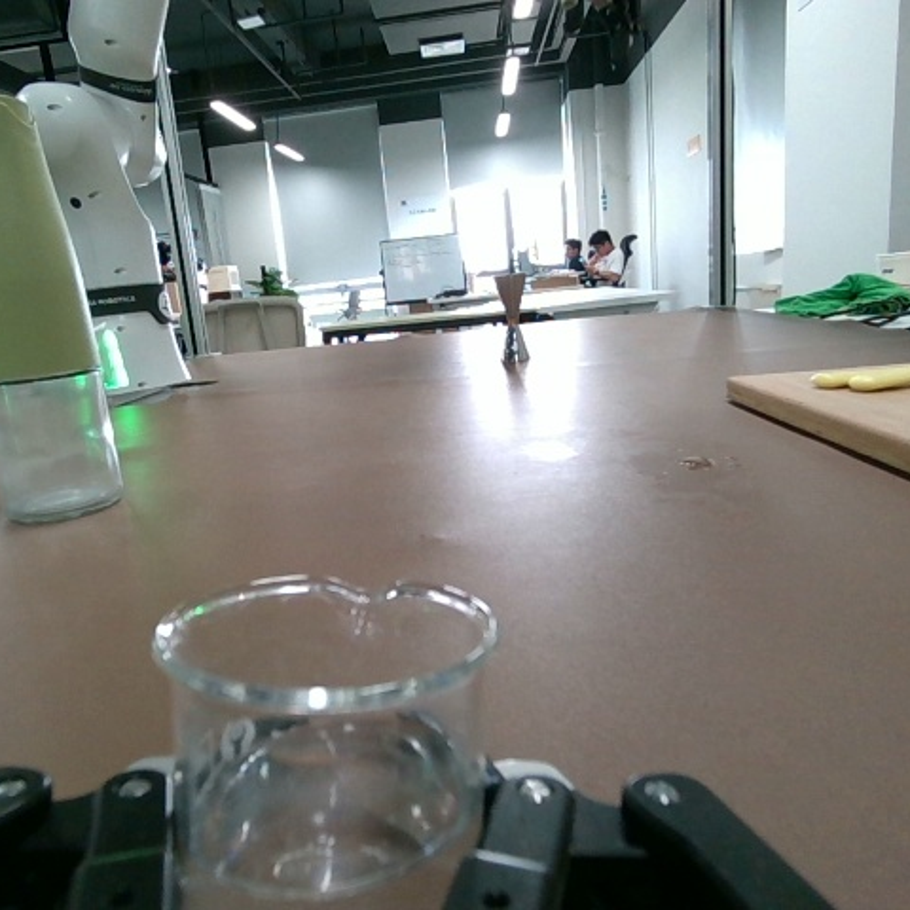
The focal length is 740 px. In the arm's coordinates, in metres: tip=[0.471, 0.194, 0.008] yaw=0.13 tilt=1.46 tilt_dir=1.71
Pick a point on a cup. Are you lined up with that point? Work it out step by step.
Cup: pixel (332, 763)
Spot straight below the gripper: (369, 796)
Error right in the picture ≈ -0.003 m
Error up in the picture ≈ -0.028 m (as if seen from straight overhead; perspective puts the point's pixel above the landing spot)
Picture right, in the arm's axes = (cos(yaw), sin(yaw)) = (cos(0.13), sin(0.13)) = (0.992, 0.130)
Picture up, in the arm's axes = (-sin(yaw), cos(yaw)) = (-0.130, 0.992)
Move = error right × picture right + error up × picture up = -0.003 × (0.992, 0.130) + (-0.028) × (-0.130, 0.992) = (0.001, -0.028) m
Goal = tip + move = (0.471, 0.194) + (0.001, -0.028) = (0.472, 0.166) m
Distance to move = √(0.001² + (-0.028)²) = 0.028 m
Lined up (within 0.02 m)? 0.028 ≥ 0.02, so no
